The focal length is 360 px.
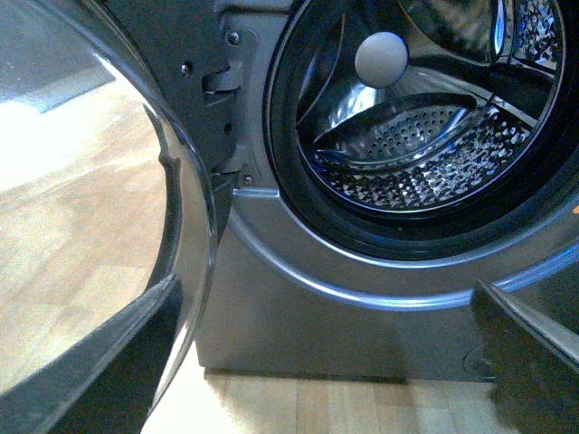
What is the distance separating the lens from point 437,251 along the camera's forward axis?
0.486 meters

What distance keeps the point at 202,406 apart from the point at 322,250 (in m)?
0.356

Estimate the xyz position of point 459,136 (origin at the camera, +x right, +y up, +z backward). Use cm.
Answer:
(37.6, 18.9, -79.5)

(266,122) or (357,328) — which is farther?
(357,328)

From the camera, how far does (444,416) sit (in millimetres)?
609

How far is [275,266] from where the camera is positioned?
486 mm

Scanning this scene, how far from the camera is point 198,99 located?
29.4 centimetres

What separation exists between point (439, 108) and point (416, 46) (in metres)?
0.148

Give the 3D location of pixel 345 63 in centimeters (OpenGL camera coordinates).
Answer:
(11.6, 33.2, -75.2)

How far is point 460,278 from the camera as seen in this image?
0.494 metres

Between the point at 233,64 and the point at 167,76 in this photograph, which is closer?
the point at 167,76

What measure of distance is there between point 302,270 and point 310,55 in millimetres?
273

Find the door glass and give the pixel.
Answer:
(186, 209)

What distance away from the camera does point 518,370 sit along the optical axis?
0.081 m

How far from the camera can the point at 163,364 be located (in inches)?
3.58

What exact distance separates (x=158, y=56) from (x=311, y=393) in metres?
0.584

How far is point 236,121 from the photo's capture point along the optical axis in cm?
36.3
